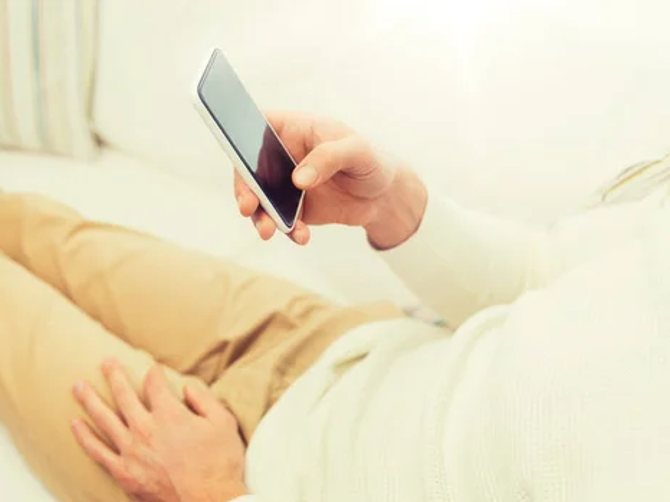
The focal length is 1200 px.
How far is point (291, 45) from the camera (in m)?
1.167
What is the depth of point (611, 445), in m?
0.712
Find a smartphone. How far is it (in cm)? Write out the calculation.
Position in the image: (249, 140)
Opposite edges: (206, 61), (295, 225)
Apparent size = √((295 - 206)² + (225 - 61)²) = 187 px
Real size ≈ 13.0 cm
Distance from the camera = focal length · real size / apparent size = 1200 · 13.0 / 187 = 83.4 cm
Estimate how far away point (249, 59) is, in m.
1.181
